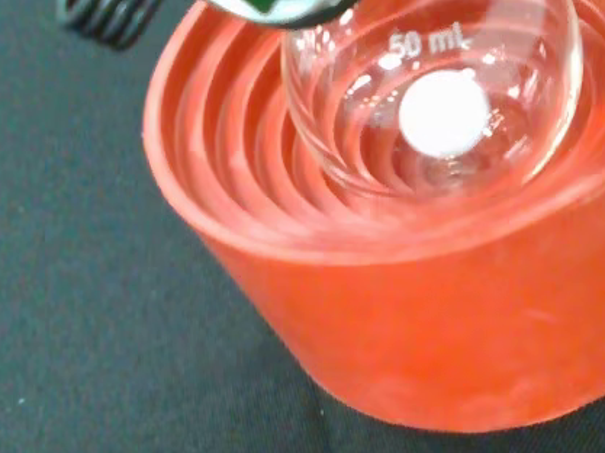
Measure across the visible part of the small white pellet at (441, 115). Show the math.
Physical size ≈ 1.3 cm
Edges: (404, 134), (484, 94)
Apparent size = √((484 − 404)² + (134 − 94)²) = 89 px
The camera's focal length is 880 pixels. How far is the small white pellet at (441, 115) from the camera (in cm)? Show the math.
Depth = focal length × physical size ÷ apparent size = 880 × 1.3 ÷ 89 = 12.9 cm
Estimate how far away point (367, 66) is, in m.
0.137
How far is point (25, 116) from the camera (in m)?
0.240
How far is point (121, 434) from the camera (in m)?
0.174
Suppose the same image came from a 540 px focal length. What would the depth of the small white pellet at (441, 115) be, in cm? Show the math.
Depth = focal length × physical size ÷ apparent size = 540 × 1.3 ÷ 89 = 7.9 cm
